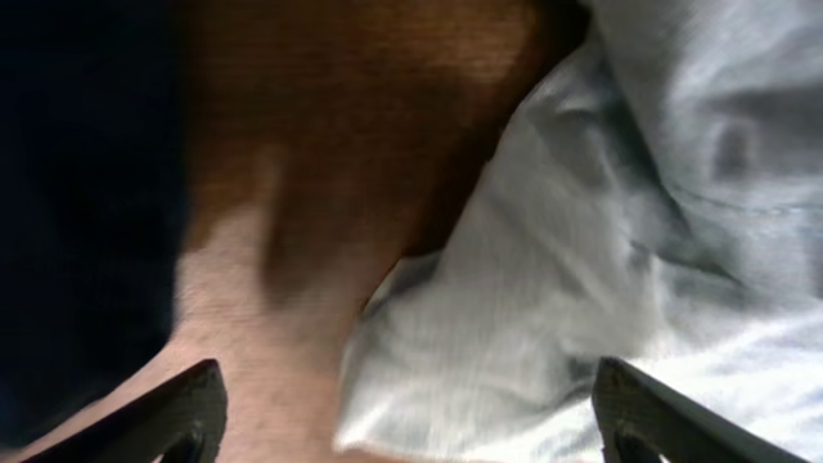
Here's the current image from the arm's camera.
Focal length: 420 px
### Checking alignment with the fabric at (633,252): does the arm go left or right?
Right, judging by the image.

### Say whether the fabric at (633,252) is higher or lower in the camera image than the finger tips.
In the camera image, the fabric at (633,252) appears higher than the finger tips.

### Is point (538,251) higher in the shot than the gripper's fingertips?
Yes.

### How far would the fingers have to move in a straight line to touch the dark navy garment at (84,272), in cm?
About 6.5 centimeters straight-line.

